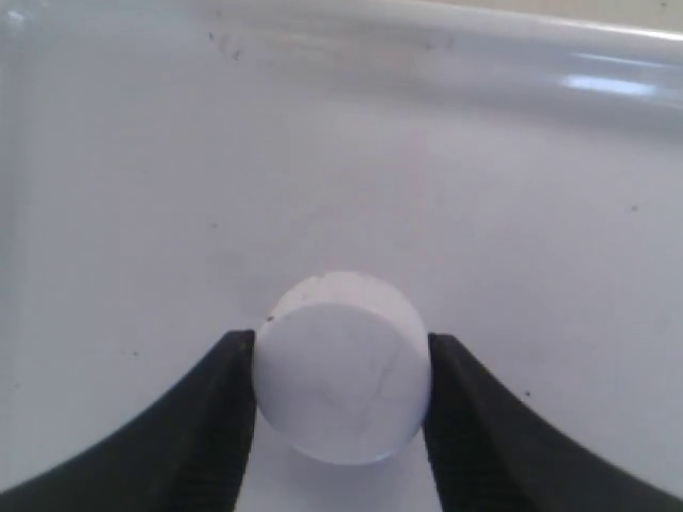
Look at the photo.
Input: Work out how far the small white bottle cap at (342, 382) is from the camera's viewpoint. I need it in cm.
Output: 10.1 cm
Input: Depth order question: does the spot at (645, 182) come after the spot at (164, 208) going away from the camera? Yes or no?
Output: No
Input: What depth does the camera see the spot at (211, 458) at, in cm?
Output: 8.0 cm
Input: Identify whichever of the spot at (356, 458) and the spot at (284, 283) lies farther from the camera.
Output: The spot at (284, 283)
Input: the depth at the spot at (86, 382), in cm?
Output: 15.4 cm
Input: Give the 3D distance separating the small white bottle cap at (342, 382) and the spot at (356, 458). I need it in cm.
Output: 2.5 cm
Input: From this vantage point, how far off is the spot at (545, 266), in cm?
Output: 13.0 cm
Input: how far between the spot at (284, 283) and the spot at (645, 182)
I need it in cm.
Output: 9.1 cm
